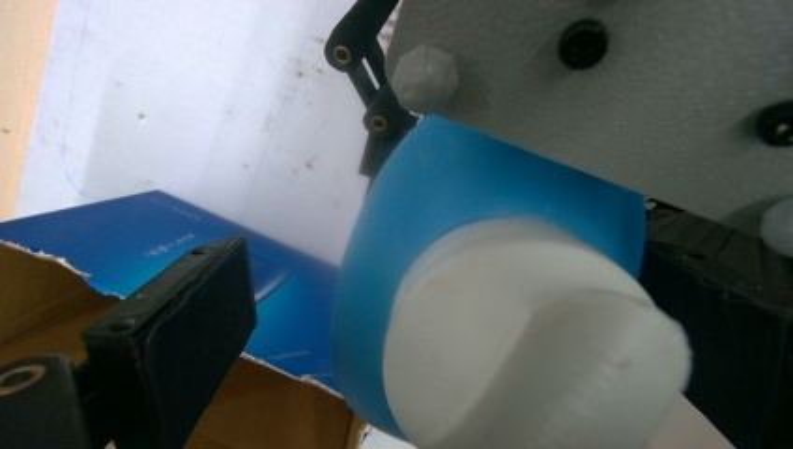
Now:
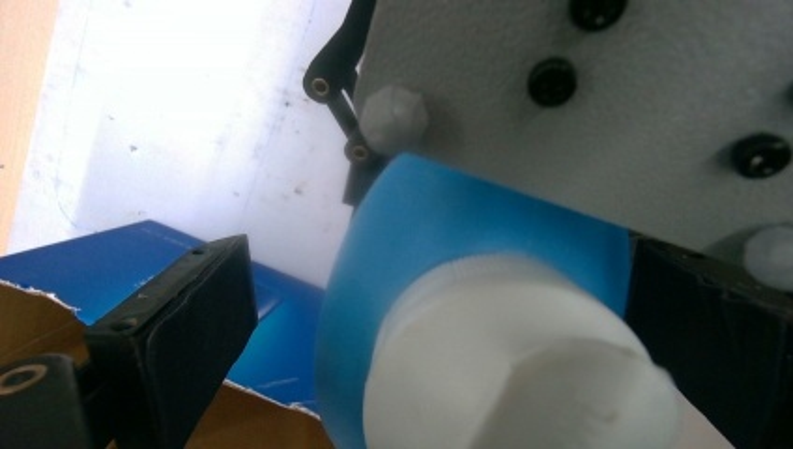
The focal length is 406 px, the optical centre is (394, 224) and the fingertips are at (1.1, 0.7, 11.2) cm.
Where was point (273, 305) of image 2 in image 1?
[283, 279]
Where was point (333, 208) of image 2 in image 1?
[345, 183]
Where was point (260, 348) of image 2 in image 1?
[271, 321]
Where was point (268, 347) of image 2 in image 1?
[279, 319]
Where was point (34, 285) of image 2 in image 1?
[44, 249]
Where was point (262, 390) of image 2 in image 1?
[274, 361]
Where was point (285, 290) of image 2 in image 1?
[294, 265]
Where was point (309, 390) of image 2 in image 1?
[319, 363]
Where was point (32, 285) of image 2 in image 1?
[42, 249]
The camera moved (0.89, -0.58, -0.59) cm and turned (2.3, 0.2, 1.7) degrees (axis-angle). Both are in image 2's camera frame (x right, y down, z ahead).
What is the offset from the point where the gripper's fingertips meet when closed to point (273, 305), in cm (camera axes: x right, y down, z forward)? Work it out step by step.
Same point in image 1: (283, 279)
Lens distortion: small, but the parallax is too slight for a reliable depth
Depth ~ 32.2 cm
Right of the camera = (x - centre x) * depth / focal length = (273 - 394) * 32.2 / 406 = -9.6 cm
Down from the camera = (y - centre y) * depth / focal length = (305 - 224) * 32.2 / 406 = 6.4 cm
Offset = (right, down, depth) - fingertips = (-9.6, 6.4, 32.2) - (1.1, 0.7, 11.2) = (-10.7, 5.7, 21.0) cm
Between the fingers? no
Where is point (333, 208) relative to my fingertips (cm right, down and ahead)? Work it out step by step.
Same point in image 1: (345, 183)
Lens distortion: small, but the parallax is too slight for a reliable depth
Depth ~ 36.9 cm
Right of the camera = (x - centre x) * depth / focal length = (333 - 394) * 36.9 / 406 = -5.5 cm
Down from the camera = (y - centre y) * depth / focal length = (208 - 224) * 36.9 / 406 = -1.5 cm
Offset = (right, down, depth) - fingertips = (-5.5, -1.5, 36.9) - (1.1, 0.7, 11.2) = (-6.6, -2.2, 25.7) cm
Between the fingers? no
